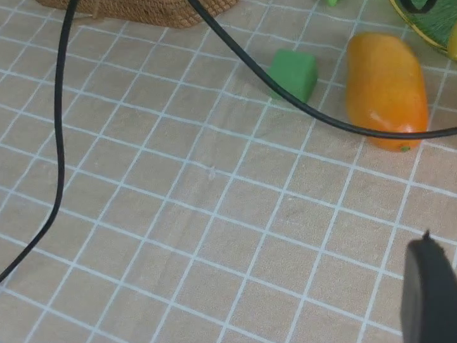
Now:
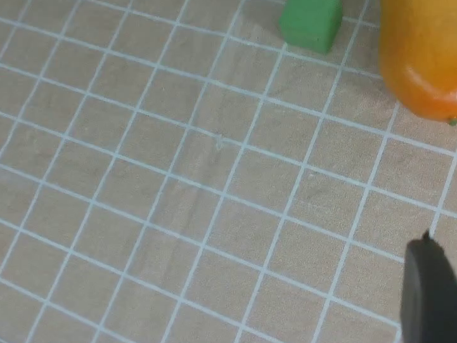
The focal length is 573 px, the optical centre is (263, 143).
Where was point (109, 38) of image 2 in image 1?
[122, 93]
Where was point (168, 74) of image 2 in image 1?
[171, 121]
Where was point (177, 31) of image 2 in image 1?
[180, 88]
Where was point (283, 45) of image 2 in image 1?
[268, 100]
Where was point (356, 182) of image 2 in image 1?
[327, 204]
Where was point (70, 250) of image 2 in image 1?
[72, 263]
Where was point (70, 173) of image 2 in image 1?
[78, 199]
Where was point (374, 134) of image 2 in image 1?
[342, 166]
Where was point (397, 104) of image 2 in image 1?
[361, 144]
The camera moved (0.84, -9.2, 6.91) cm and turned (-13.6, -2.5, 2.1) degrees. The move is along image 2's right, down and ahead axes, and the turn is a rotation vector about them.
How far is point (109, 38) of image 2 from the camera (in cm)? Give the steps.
Match in image 1: (122, 93)
Lens distortion: small
With the camera's turn undone = (122, 93) rotated by (13.6, 2.5, -2.1) degrees = (138, -43)
Disparity in y = -43 - 38 = -81 px
Pixels from centre = -43 - 143 = -186 px
Depth = (focal length * move down - pixels from centre * move ahead) / disparity = (573 * (-9.2) - (-186) * 6.91) / (-81) = (-5271.6 - (-1285.26)) / (-81) = -3986.34 / (-81) = 49.2 cm
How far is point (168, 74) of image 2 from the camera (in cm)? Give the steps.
Match in image 1: (171, 121)
Lens distortion: small
With the camera's turn undone = (171, 121) rotated by (13.6, 2.5, -2.1) degrees = (190, -15)
Disparity in y = -15 - 74 = -89 px
Pixels from centre = -15 - 143 = -158 px
Depth = (focal length * move down - pixels from centre * move ahead) / disparity = (573 * (-9.2) - (-158) * 6.91) / (-89) = (-5271.6 - (-1091.78)) / (-89) = -4179.82 / (-89) = 47.0 cm
